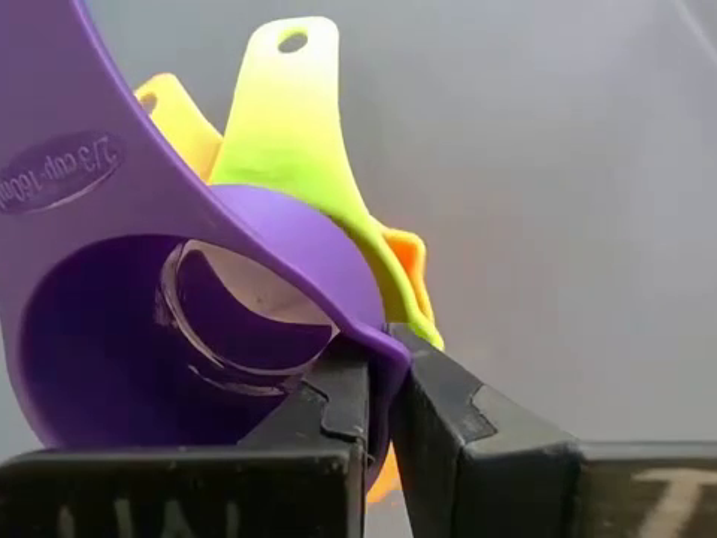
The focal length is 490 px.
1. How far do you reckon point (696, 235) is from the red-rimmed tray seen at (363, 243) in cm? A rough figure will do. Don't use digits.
red-rimmed tray not found
